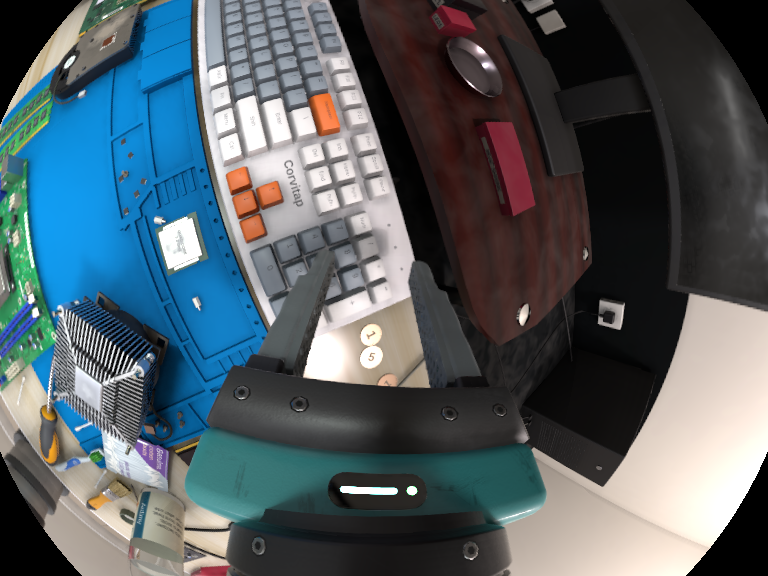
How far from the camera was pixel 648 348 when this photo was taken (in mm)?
432

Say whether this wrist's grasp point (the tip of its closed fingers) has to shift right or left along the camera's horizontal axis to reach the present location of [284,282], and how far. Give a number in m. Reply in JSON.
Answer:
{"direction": "left", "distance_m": 0.063}

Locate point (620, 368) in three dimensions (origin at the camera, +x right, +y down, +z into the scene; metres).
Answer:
(0.736, 0.250, 0.506)

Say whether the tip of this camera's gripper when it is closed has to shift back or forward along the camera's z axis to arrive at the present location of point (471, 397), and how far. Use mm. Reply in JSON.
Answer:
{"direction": "back", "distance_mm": 106}

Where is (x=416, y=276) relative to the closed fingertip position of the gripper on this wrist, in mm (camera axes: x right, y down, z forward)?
(27, 7, -19)

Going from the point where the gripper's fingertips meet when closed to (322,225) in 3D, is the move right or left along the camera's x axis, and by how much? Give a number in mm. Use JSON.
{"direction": "left", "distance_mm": 36}

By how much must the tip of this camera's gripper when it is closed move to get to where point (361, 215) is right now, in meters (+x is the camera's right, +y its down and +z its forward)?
(-0.009, -0.039, 0.010)

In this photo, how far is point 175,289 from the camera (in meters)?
0.145

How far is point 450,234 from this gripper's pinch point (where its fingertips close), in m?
0.065

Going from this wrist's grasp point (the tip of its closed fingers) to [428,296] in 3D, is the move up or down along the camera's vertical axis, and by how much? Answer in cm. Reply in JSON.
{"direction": "down", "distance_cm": 1.8}

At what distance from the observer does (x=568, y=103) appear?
0.703 ft

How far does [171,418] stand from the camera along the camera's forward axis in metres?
0.148

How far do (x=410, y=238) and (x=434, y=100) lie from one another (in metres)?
0.199

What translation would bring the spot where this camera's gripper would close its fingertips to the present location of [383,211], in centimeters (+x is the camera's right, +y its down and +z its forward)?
(0.7, -4.7, 2.5)

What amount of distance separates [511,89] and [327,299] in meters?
0.301

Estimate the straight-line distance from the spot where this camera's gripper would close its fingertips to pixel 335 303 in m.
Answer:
0.041

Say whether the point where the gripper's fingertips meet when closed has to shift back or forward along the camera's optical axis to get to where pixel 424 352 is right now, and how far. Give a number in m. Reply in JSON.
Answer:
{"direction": "back", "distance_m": 0.058}

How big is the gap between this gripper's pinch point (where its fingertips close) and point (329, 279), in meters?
0.033

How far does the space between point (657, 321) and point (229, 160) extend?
0.923 m

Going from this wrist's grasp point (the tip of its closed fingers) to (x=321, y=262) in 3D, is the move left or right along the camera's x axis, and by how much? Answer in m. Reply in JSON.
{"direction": "left", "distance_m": 0.029}
